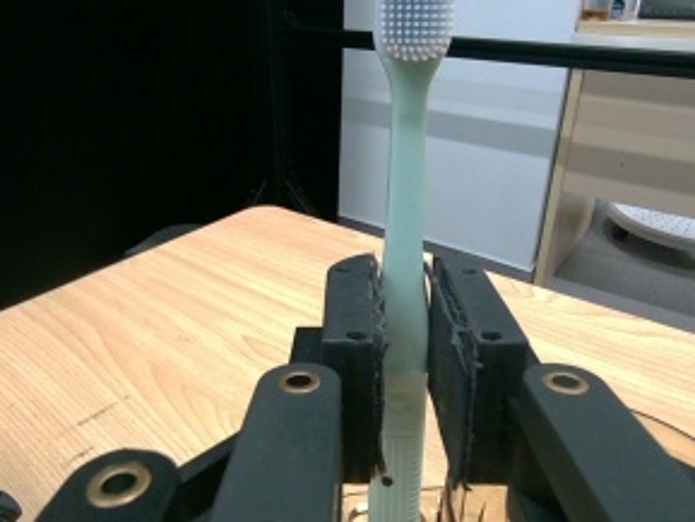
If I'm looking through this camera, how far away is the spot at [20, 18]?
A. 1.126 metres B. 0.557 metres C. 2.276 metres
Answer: A
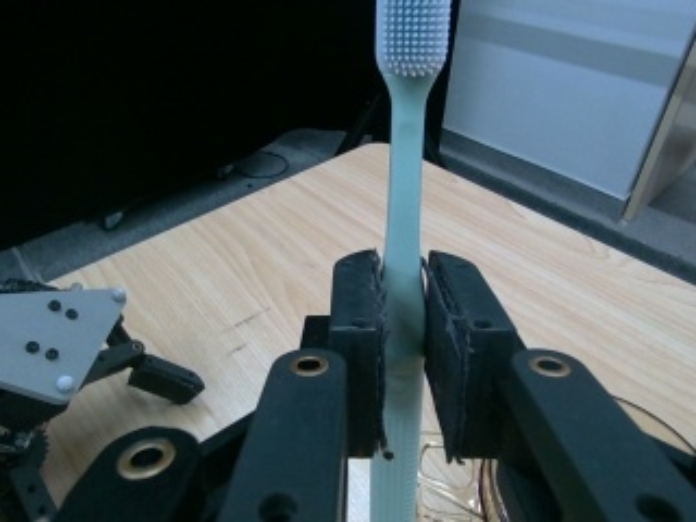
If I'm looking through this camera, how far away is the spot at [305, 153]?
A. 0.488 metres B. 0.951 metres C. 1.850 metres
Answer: C
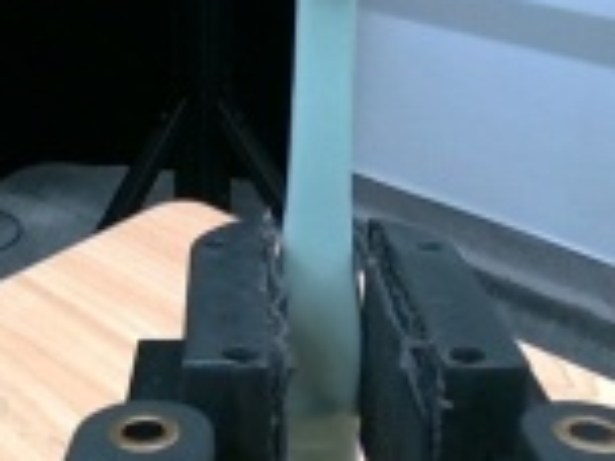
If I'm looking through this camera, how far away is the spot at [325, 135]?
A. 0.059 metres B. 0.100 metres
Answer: B
